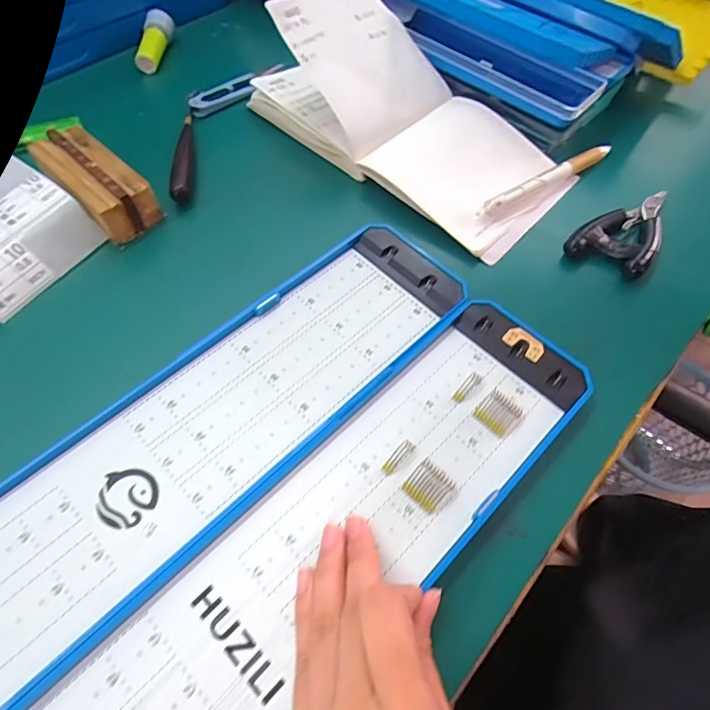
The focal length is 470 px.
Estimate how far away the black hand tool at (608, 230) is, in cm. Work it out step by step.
Edges: (564, 256), (661, 217)
Actual span across the line of sight ≈ 7.4 cm
Apparent span = √((661 − 564)² + (256 − 217)²) = 105 px
Depth = focal length × actual span / apparent span = 470 × 7.4 / 105 = 33.1 cm
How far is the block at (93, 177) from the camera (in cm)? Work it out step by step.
Edges: (48, 127), (148, 230)
Actual span across the line of sight ≈ 9.9 cm
Apparent span = √((148 − 48)² + (230 − 127)²) = 144 px
Depth = focal length × actual span / apparent span = 470 × 9.9 / 144 = 32.3 cm
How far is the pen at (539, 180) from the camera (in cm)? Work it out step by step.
Edges: (481, 212), (611, 149)
Actual span across the line of sight ≈ 11.0 cm
Apparent span = √((611 − 481)² + (212 − 149)²) = 144 px
Depth = focal length × actual span / apparent span = 470 × 11.0 / 144 = 35.9 cm
